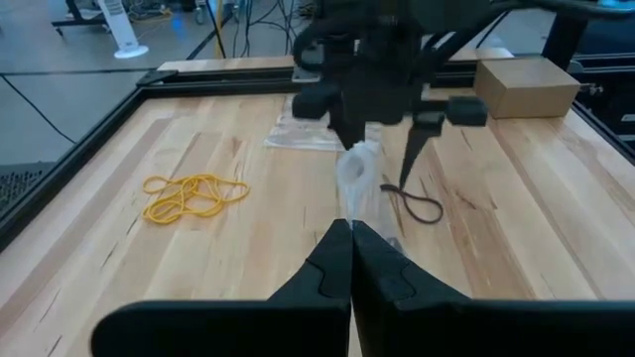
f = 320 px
Tell me which of point 229,257 and point 55,82 sits nearer to the lens. -> point 229,257
So how far is point 42,20 from point 66,39, in m? No need to be exact. -> ~0.9 m
Looking at this photo, is point 68,72 or point 135,220 farther from where the picture was taken? -> point 68,72
Check whether point 42,20 lies at a greater depth than point 118,66. -> yes
Give me the depth of point 66,39. (Unit: m) No need to be exact. -> ~3.5 m
Point 68,72 to point 118,66, how far, in m? No need to be exact. -> ~0.4 m
How far does point 135,220 sit from point 55,82, in m? No need to be exact. -> ~3.1 m
